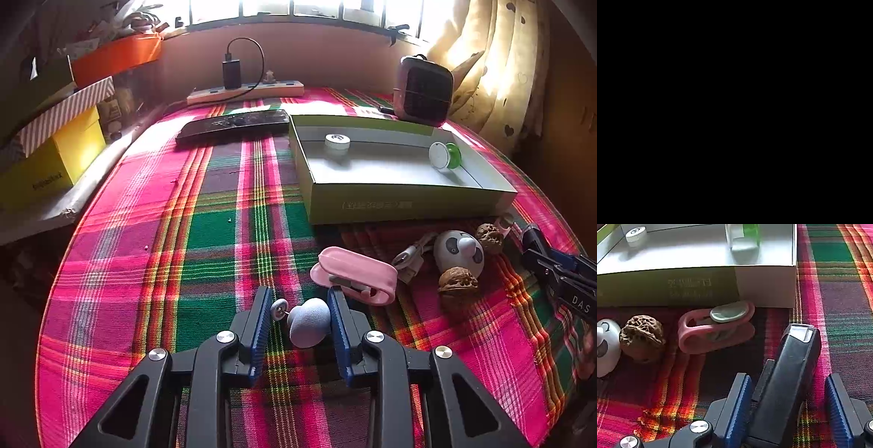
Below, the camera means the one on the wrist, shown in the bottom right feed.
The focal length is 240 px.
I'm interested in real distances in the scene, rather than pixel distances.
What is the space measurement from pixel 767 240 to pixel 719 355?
13.8 centimetres

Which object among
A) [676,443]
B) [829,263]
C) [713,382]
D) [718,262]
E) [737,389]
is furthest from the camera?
[718,262]

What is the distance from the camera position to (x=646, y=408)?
0.133 m

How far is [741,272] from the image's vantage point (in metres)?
0.145

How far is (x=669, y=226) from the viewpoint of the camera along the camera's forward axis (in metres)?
0.281

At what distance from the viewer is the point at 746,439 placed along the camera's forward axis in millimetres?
96

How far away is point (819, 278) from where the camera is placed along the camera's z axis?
181 mm

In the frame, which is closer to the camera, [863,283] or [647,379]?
[647,379]

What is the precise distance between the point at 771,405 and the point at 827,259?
6.02 inches

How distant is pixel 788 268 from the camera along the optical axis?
13.6 cm

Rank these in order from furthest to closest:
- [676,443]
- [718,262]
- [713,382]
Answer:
1. [718,262]
2. [713,382]
3. [676,443]

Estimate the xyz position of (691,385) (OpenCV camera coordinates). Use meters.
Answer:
(-0.026, 0.029, 0.139)

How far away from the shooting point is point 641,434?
12.3 cm

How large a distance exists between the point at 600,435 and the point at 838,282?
8.05 inches

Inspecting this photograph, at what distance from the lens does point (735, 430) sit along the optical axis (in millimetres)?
86

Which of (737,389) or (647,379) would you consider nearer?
(737,389)

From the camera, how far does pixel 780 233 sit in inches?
9.16

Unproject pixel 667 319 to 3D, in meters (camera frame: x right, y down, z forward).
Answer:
(-0.052, -0.012, 0.179)

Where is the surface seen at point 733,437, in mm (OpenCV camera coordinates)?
(-2, 36, 81)

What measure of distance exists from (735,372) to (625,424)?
76mm

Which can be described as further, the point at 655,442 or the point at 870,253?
the point at 870,253

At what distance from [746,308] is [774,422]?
69 mm

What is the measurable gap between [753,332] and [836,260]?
11.2cm
